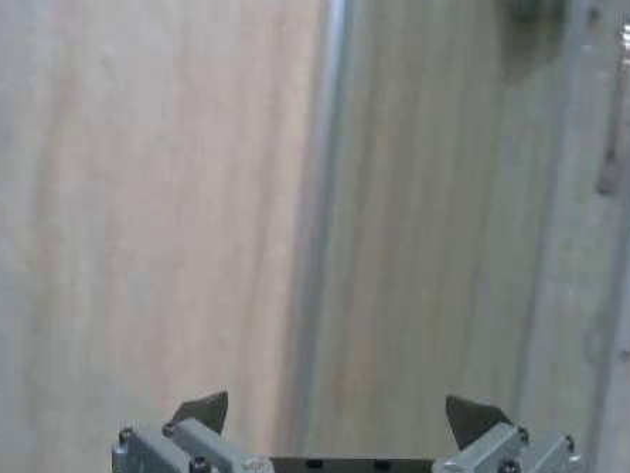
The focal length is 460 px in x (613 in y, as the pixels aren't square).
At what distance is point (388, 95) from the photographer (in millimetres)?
600

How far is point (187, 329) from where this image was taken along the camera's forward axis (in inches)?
28.05

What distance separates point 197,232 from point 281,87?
235mm

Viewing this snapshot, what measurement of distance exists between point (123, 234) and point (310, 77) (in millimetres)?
384

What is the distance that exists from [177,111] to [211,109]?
5.6cm

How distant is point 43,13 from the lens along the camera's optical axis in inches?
21.03

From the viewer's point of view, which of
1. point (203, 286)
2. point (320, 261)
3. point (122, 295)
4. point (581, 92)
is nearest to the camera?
point (581, 92)

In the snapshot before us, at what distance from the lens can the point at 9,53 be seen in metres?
0.515

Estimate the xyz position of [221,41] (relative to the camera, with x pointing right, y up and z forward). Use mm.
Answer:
(-137, 218, 699)

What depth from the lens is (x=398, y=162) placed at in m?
0.582

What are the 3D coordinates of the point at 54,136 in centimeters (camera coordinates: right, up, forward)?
(-30.9, 8.9, 55.6)

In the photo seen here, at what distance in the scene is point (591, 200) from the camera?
0.578 metres

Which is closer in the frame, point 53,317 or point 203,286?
point 53,317

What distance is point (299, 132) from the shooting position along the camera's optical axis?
825mm

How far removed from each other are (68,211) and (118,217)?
0.062m

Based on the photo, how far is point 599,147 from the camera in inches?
21.90

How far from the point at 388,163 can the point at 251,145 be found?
260mm

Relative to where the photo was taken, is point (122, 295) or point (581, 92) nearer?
point (581, 92)

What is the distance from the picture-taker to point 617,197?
0.569 metres

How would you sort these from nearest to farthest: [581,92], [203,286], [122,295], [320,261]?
[581,92]
[122,295]
[203,286]
[320,261]

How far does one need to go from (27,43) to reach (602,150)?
67.7cm

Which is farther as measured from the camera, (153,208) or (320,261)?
(320,261)

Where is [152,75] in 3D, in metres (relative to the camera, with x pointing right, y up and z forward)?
(-0.218, 0.163, 0.630)
